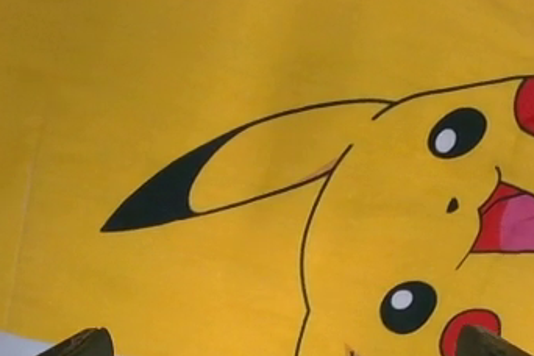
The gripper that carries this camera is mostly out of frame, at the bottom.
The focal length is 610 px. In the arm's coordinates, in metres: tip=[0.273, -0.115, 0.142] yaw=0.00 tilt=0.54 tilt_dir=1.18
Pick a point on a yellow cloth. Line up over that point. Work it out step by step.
Yellow cloth: at (420, 69)
Spot straight below the gripper: (220, 205)
Offset right in the picture ≈ 0.087 m
Offset up in the picture ≈ 0.054 m
Picture right, in the arm's axes = (cos(yaw), sin(yaw)) = (cos(0.00), sin(0.00)) = (1.000, 0.000)
Picture up, in the arm's axes = (-sin(yaw), cos(yaw)) = (0.000, 1.000)
Move = offset right × picture right + offset up × picture up = 0.087 × (1.000, 0.000) + 0.054 × (0.000, 1.000) = (0.087, 0.054) m
Goal = tip + move = (0.273, -0.115) + (0.087, 0.054) = (0.360, -0.061) m
Length of the move = √(0.087² + 0.054²) = 0.102 m
Already lined up (within 0.02 m)? 0.102 ≥ 0.02, so no
